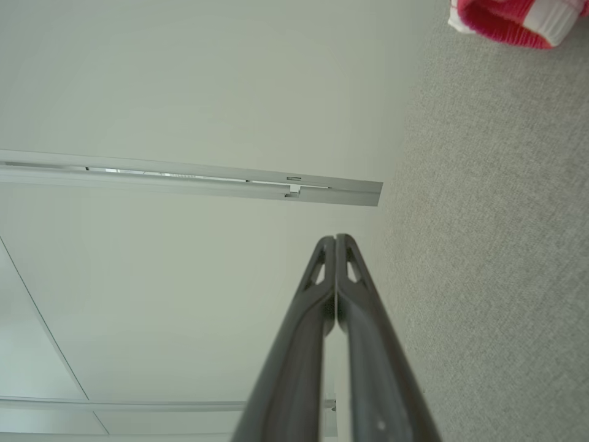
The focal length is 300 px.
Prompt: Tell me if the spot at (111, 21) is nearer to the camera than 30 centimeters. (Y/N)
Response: N.

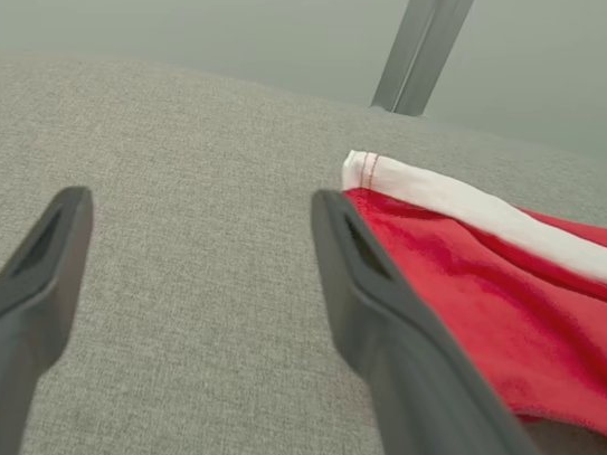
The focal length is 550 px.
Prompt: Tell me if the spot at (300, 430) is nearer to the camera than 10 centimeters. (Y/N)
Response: N.

